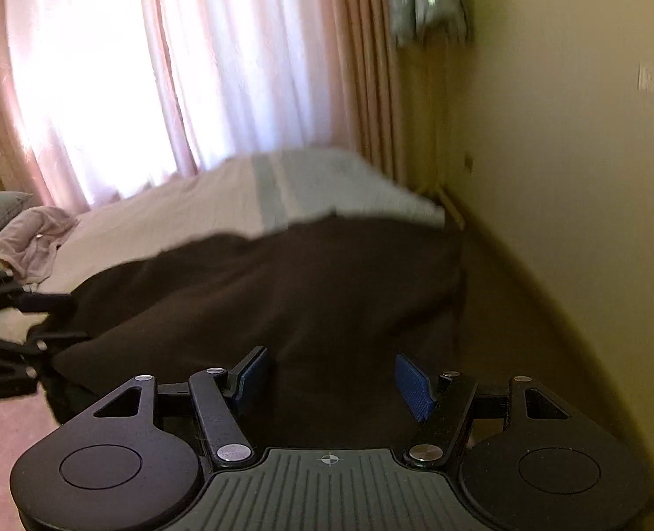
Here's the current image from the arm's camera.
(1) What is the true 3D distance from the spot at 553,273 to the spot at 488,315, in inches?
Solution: 16.7 in
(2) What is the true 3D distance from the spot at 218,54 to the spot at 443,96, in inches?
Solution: 69.2 in
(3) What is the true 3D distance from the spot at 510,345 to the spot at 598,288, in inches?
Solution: 20.1 in
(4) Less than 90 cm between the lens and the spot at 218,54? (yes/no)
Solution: no
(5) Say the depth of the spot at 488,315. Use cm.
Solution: 151.2 cm
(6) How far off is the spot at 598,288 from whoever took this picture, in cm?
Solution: 107.2 cm
